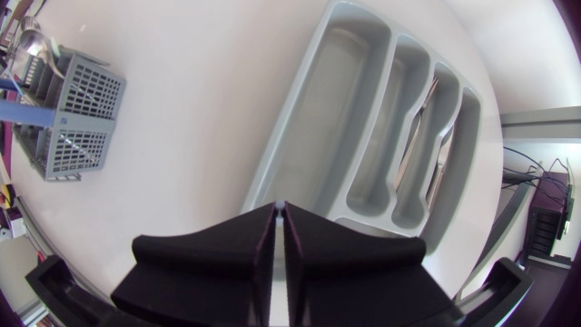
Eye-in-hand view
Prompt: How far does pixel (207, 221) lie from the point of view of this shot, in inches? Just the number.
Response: 9.3

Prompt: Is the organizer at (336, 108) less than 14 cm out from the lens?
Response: no

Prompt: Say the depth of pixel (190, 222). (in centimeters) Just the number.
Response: 23.5

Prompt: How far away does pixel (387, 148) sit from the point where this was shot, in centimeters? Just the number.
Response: 24.0

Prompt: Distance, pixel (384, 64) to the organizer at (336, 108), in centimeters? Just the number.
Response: 8.1

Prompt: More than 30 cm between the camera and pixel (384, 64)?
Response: no

